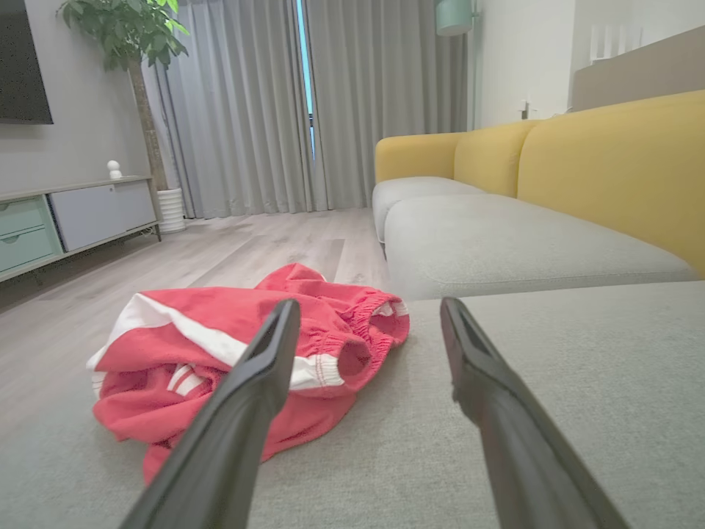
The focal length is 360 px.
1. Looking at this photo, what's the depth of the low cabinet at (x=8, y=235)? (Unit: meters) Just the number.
1.7
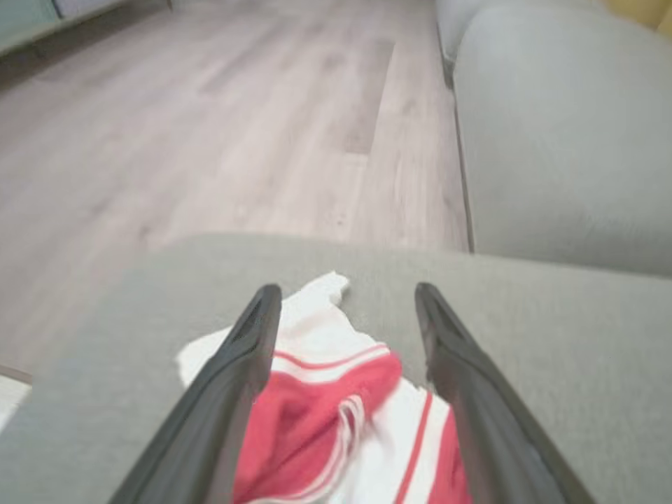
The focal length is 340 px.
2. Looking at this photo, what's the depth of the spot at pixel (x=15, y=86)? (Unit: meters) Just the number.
1.4
